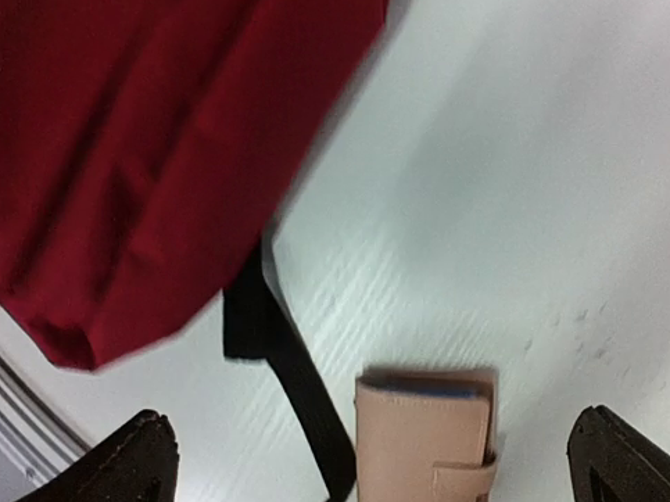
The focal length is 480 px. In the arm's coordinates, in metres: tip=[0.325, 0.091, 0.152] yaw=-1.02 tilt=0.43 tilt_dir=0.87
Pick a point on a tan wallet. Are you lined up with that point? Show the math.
Tan wallet: at (425, 463)
Where the gripper would land: (424, 280)
Gap right in the image ≈ 0.004 m
Gap up in the image ≈ -0.101 m
Image right, in the arm's axes = (cos(yaw), sin(yaw)) = (cos(-1.02), sin(-1.02)) = (0.523, -0.852)
Image up, in the arm's axes = (-sin(yaw), cos(yaw)) = (0.852, 0.523)
Move = gap right * image right + gap up * image up = 0.004 * (0.523, -0.852) + (-0.101) * (0.852, 0.523) = (-0.084, -0.056) m
Goal = tip + move = (0.325, 0.091) + (-0.084, -0.056) = (0.241, 0.035) m
Distance to move = sqrt((-0.084)^2 + (-0.056)^2) = 0.101 m
Lined up (within 0.02 m)? 0.101 >= 0.02, so no
